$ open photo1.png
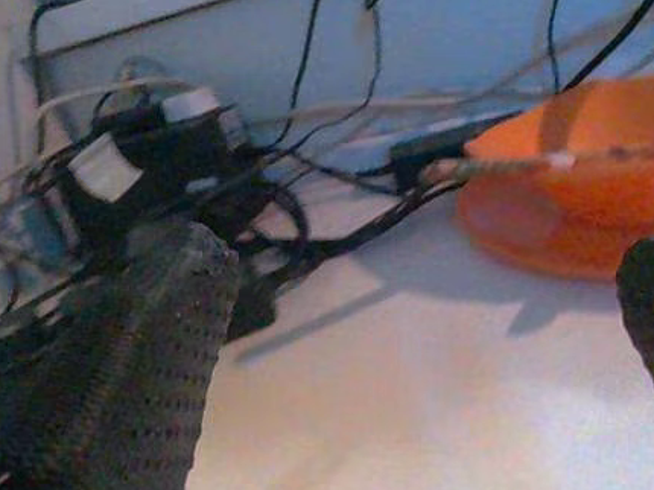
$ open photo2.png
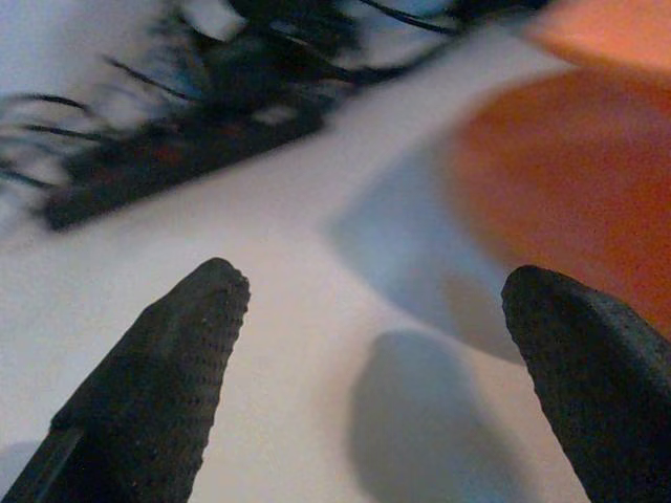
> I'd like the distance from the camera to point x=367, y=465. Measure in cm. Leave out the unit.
11.6
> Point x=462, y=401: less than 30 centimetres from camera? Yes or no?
Yes.
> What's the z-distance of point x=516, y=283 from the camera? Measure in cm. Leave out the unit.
9.6
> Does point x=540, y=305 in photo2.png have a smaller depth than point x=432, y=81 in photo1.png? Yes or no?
Yes.
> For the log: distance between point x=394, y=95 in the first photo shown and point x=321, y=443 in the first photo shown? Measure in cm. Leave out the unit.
37.7
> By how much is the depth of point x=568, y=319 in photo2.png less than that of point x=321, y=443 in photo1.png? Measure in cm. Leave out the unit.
20.8
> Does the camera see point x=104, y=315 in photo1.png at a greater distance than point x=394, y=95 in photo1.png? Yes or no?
No.
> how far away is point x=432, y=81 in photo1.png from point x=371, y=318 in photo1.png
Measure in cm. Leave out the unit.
28.2
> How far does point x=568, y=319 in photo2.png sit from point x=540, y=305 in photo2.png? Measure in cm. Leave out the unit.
1.0
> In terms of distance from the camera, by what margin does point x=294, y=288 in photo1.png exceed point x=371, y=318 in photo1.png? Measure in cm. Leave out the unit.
6.8
